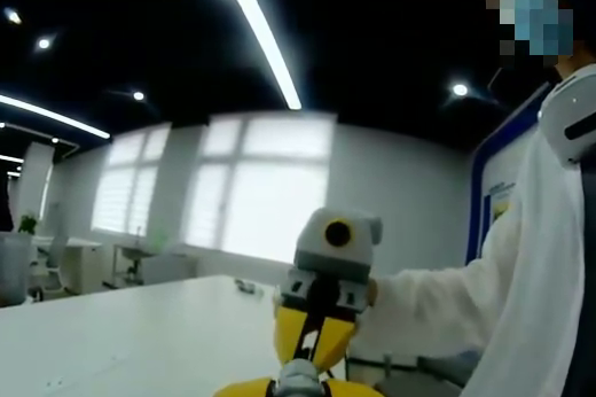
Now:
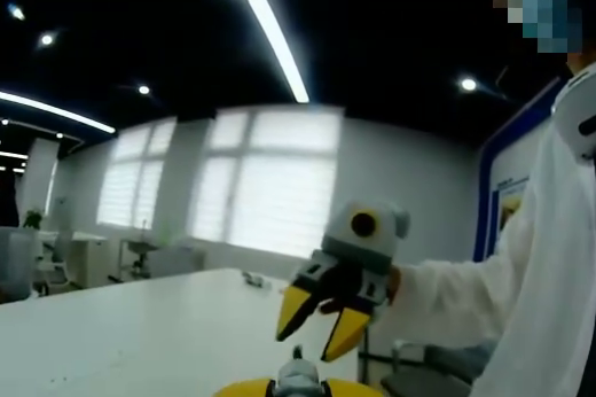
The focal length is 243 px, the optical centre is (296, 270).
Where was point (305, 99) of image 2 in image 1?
[297, 105]
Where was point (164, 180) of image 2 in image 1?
[158, 186]
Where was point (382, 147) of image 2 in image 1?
[374, 153]
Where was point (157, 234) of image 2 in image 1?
[151, 241]
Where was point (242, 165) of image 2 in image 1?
[235, 172]
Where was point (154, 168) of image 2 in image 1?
[148, 174]
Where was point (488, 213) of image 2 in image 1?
[480, 218]
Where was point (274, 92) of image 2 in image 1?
[267, 98]
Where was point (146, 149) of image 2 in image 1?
[140, 155]
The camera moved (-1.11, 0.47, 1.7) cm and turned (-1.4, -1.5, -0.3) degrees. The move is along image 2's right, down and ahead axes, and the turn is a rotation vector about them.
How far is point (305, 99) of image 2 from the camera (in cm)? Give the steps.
Same point in image 1: (297, 105)
Lens distortion: too large to triangulate
Estimated depth ~ 201.3 cm
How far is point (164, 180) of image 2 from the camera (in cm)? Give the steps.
Same point in image 1: (158, 186)
Lens distortion: too large to triangulate
Estimated depth ~ 284.8 cm
